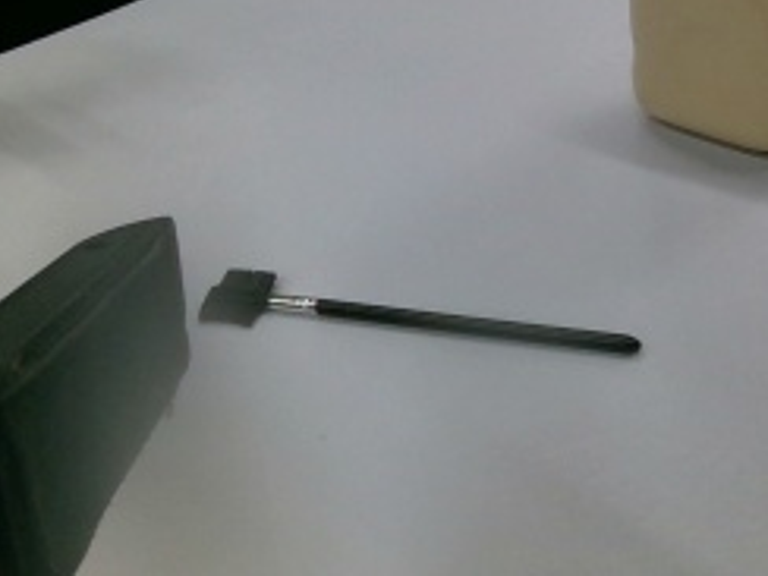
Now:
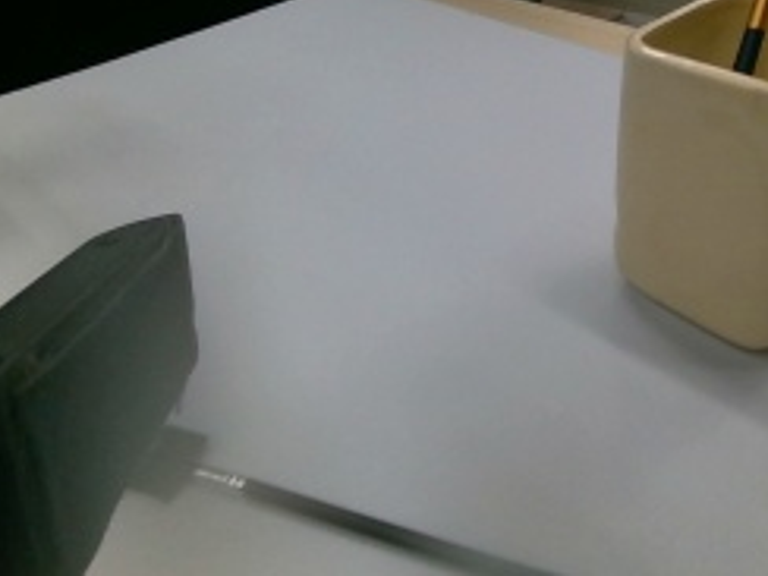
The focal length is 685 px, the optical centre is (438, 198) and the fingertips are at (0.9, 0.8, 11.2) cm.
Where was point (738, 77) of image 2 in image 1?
out of view
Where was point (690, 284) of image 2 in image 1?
[708, 99]
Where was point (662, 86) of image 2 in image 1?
out of view
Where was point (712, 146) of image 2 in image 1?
out of view
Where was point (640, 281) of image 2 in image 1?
[661, 111]
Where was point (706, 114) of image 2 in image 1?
out of view
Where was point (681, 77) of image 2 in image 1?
out of view
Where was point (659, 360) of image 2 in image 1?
[684, 174]
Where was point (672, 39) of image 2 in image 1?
out of view
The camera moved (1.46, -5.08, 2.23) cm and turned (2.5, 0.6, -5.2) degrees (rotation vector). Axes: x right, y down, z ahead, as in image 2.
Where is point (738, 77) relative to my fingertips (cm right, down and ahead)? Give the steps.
Match in image 1: out of view, so can't triangulate
Depth by eye: about 20.7 cm
Right of the camera = (x - centre x) * depth / focal length = (738 - 438) * 20.7 / 685 = 9.1 cm
Down from the camera = (y - centre y) * depth / focal length = (77 - 198) * 20.7 / 685 = -3.7 cm
From the fingertips = (right, down, depth) - fingertips = (9.1, -3.7, 20.7) - (0.9, 0.8, 11.2) = (8.2, -4.5, 9.5) cm
Would closing now pinch that exact spot? no
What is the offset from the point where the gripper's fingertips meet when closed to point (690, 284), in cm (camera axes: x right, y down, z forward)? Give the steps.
Match in image 1: (708, 99)
Lens distortion: small
With the camera's turn undone = (708, 99) rotated by (-2.5, -0.6, 5.2) degrees = (705, 154)
Shift in y = 154 - 284 = -130 px
Pixels from centre = 154 - 198 = -44 px
Depth = (focal length * move down - pixels from centre * move ahead) / shift = (685 * (-5.08) - (-44) * 2.23) / (-130) = (-3479.8 - (-98.12)) / (-130) = -3381.68 / (-130) = 26.0 cm
Right of the camera = (x - centre x) * depth / focal length = (690 - 438) * 26.0 / 685 = 9.6 cm
Down from the camera = (y - centre y) * depth / focal length = (284 - 198) * 26.0 / 685 = 3.3 cm
From the fingertips = (right, down, depth) - fingertips = (9.6, 3.3, 26.0) - (0.9, 0.8, 11.2) = (8.7, 2.5, 14.8) cm
Would closing now pinch that exact spot? no
